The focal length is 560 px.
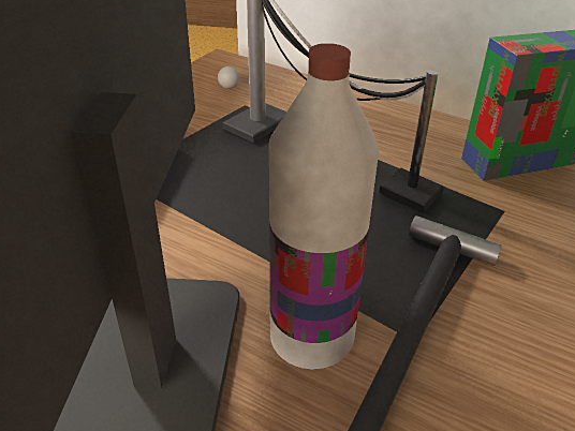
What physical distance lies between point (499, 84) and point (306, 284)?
16.89 inches

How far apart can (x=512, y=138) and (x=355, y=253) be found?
16.36 inches

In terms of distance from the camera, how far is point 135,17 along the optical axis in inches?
18.09

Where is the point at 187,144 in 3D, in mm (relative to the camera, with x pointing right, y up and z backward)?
(-154, 110, -864)

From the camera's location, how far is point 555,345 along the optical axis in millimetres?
574

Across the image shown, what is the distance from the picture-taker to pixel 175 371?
54.2 centimetres

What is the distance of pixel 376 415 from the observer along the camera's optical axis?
0.49m

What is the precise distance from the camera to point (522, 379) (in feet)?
1.78

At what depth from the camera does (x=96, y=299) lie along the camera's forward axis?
42.6 centimetres

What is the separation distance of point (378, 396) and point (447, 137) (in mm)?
519

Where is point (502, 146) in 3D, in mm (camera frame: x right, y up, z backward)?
(307, 98, -766)

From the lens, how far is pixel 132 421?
50.4cm

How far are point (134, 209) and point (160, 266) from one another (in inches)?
3.66

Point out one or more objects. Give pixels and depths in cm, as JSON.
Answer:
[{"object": "box", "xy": [535, 101], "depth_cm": 73.0}, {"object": "ball", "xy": [229, 77], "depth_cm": 98.3}, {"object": "hammer", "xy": [409, 335], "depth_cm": 55.3}]

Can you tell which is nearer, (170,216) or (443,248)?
(443,248)

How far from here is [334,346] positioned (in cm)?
53.9
